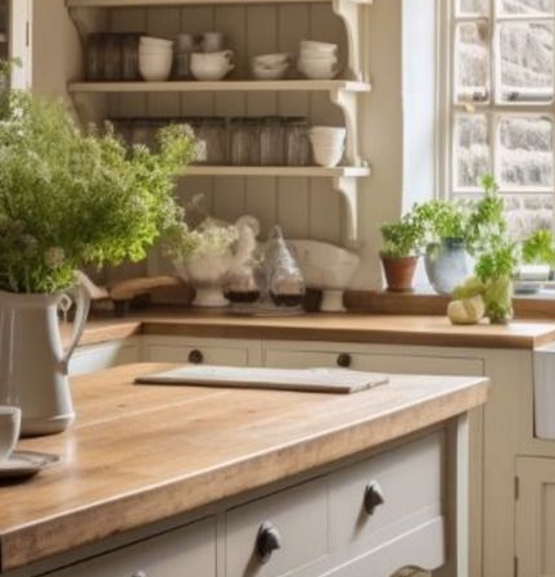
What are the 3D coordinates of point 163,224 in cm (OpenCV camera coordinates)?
(-21, -12, 339)

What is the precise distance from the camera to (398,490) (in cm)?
380

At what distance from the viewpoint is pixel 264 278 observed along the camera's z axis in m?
6.36

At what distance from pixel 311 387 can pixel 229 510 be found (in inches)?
35.0

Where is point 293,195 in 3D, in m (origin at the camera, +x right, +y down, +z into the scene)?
(0.06, -0.34, 6.58)

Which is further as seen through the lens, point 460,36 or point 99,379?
point 460,36

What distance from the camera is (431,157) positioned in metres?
6.69

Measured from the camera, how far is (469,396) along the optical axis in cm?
406

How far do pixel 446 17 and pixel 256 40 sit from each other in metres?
0.71

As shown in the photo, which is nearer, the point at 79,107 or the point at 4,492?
the point at 4,492

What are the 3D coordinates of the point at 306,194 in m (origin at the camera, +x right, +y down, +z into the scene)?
(0.10, -0.34, 6.56)

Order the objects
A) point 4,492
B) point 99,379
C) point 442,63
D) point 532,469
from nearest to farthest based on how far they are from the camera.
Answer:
point 4,492 → point 99,379 → point 532,469 → point 442,63

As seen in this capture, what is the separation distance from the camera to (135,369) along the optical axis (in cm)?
422

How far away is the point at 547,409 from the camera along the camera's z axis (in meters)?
5.59

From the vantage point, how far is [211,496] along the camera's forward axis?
9.37ft

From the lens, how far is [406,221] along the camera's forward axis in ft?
20.9

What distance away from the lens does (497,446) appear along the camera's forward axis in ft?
18.5

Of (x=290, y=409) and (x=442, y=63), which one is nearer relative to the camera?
(x=290, y=409)

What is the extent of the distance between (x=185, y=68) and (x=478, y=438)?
5.87 ft

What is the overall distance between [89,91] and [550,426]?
7.04ft

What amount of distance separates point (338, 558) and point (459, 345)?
2250mm

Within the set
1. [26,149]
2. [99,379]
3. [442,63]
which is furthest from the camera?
[442,63]

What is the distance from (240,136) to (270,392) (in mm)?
2644
